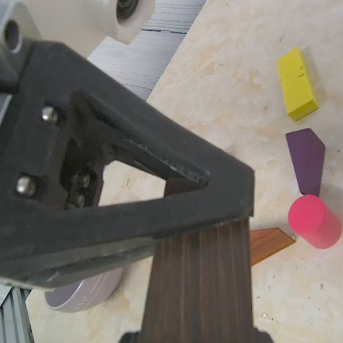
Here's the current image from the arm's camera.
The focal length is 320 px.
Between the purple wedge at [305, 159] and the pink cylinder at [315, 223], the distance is 5.6 centimeters.
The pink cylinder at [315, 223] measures 2.8 centimeters across.
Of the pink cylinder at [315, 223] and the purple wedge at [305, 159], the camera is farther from the purple wedge.
